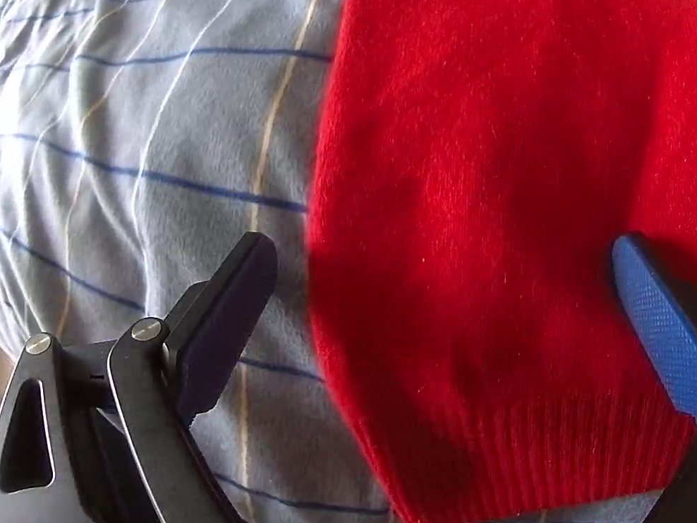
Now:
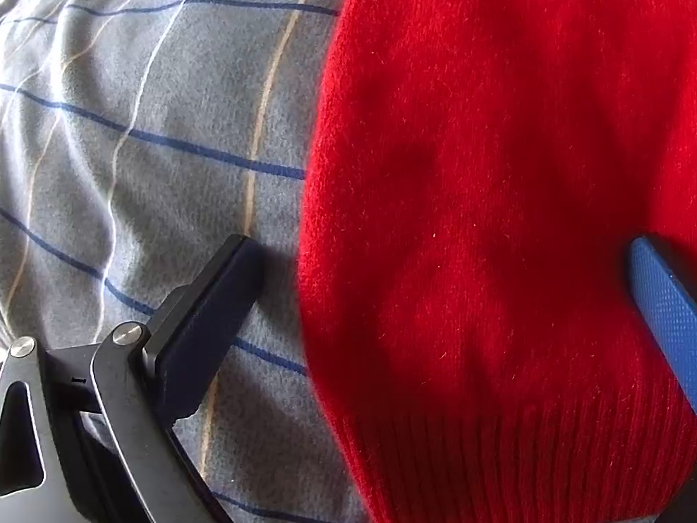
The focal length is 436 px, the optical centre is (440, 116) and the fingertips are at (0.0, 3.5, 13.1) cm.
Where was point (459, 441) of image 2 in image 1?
[458, 435]
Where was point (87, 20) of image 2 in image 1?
[98, 71]
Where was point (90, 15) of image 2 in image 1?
[101, 66]
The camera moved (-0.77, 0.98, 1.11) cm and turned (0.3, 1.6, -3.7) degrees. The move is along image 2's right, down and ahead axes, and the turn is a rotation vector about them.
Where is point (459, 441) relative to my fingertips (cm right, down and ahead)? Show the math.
Match in image 1: (458, 435)
Lens distortion: too large to triangulate
Depth ~ 7.4 cm
Right of the camera ~ 0.4 cm
Down from the camera ~ 7.0 cm
From the fingertips = (right, down, depth) - fingertips = (0.4, 7.0, 7.4) - (0.0, 3.5, 13.1) = (0.4, 3.5, -5.7) cm
Between the fingers? no
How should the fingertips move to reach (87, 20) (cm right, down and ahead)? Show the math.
Match in image 1: (98, 71)
Lens distortion: too large to triangulate
Depth ~ 14.5 cm
Right of the camera ~ -16.0 cm
Down from the camera ~ -4.3 cm
From the fingertips = (right, down, depth) - fingertips = (-16.0, -4.3, 14.5) - (0.0, 3.5, 13.1) = (-16.0, -7.8, 1.4) cm
Between the fingers? no
